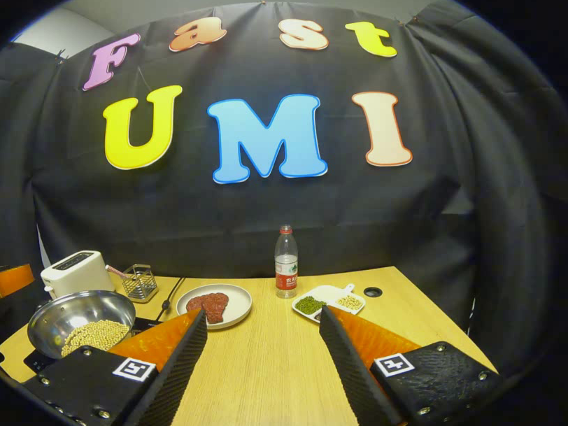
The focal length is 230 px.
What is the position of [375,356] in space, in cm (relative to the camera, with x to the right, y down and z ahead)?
(4.5, 7.3, 7.6)

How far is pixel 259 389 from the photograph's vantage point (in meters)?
0.267

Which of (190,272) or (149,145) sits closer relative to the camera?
(149,145)

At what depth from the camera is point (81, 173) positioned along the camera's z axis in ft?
1.898

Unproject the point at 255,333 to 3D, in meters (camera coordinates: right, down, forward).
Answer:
(-0.056, 0.306, 0.433)

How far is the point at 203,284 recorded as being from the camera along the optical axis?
65.4 centimetres

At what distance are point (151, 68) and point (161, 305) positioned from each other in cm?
92.7

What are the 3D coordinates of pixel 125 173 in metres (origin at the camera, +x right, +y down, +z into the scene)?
(-0.526, -0.157, 0.604)

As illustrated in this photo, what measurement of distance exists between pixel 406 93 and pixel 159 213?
983 millimetres

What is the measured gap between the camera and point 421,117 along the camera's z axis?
0.617m

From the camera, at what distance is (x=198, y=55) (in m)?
0.561

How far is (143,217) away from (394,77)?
1.055m

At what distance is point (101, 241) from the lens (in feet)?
2.083

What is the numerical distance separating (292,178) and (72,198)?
34.07 inches

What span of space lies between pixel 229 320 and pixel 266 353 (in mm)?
127

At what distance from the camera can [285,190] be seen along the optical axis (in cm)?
66.0

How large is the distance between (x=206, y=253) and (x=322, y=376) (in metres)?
0.541

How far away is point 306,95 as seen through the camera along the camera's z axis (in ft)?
2.003

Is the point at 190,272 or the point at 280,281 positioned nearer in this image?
the point at 280,281

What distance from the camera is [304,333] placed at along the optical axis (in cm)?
42.7
